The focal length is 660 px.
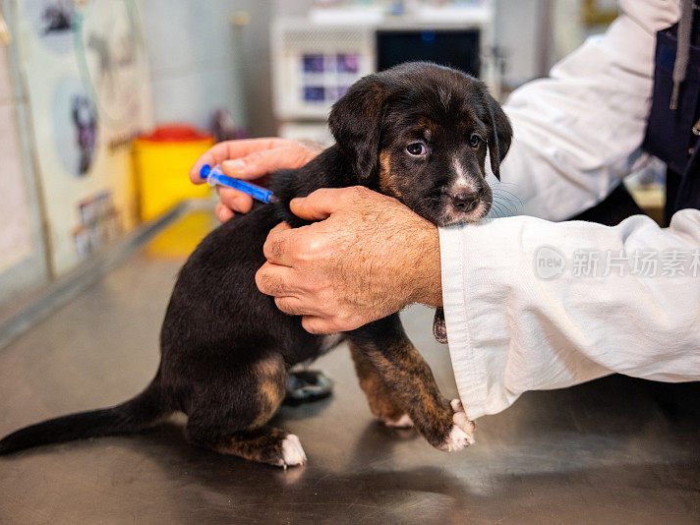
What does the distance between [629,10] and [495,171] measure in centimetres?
78

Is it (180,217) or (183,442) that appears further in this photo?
(180,217)

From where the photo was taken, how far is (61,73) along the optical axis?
2.43 m

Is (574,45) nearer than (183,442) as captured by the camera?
No

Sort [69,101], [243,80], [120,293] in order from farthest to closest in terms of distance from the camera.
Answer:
[243,80]
[69,101]
[120,293]

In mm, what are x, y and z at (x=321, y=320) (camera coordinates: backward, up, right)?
(-1234, -107, -52)

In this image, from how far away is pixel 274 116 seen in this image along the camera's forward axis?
18.7ft

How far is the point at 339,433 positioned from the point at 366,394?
132mm

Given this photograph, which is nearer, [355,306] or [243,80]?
[355,306]

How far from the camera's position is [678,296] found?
109 cm

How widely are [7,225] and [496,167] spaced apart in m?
1.58

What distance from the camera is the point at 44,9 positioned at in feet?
7.57

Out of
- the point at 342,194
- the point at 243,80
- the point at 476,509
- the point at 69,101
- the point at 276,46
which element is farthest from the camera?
the point at 243,80

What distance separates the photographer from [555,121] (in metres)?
1.86

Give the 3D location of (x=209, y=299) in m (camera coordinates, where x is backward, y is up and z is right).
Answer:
(-1.32, -0.07, -0.28)

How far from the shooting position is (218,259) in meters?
1.36

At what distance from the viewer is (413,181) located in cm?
130

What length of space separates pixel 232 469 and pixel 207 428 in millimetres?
102

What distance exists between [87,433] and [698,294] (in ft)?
3.68

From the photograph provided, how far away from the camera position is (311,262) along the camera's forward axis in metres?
1.17

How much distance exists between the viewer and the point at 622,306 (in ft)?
3.57

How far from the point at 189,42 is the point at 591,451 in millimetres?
3703

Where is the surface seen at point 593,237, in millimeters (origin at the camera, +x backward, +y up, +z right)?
(-1162, 44, 429)
